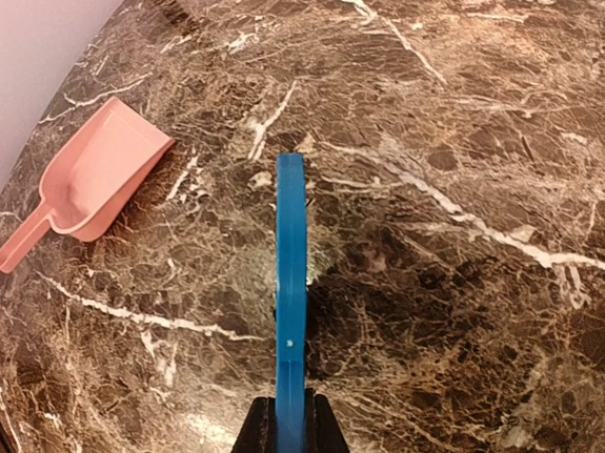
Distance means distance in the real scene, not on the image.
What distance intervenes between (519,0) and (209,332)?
320 millimetres

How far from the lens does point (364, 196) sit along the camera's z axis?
7.69 inches

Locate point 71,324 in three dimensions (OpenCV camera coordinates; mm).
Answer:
(-194, 83, 252)

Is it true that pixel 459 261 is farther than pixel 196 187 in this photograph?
No

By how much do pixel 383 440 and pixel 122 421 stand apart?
0.564 ft

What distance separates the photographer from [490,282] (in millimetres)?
153

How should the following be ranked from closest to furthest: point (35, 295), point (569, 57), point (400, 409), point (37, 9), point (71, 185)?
point (400, 409)
point (569, 57)
point (35, 295)
point (71, 185)
point (37, 9)

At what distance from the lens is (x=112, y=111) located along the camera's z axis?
13.18 inches

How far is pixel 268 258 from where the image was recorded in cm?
20.4

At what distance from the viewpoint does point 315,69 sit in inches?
9.69

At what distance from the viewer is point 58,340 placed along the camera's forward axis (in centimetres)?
25.3

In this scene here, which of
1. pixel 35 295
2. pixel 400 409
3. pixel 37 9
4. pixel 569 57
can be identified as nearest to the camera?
pixel 400 409

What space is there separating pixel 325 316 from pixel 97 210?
191 millimetres

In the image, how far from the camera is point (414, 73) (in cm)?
21.3

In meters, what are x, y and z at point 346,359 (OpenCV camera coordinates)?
(0.022, 0.065, 0.166)

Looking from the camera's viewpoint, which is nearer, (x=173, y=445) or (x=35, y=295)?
(x=173, y=445)

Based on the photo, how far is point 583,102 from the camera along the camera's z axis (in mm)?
161

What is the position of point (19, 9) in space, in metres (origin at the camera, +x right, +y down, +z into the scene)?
(-0.474, -0.370, 0.400)

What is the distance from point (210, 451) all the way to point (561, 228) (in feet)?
0.72

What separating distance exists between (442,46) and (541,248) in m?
0.15

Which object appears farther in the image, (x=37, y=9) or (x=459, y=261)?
(x=37, y=9)

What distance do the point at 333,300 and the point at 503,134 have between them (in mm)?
131

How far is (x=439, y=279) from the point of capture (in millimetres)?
164
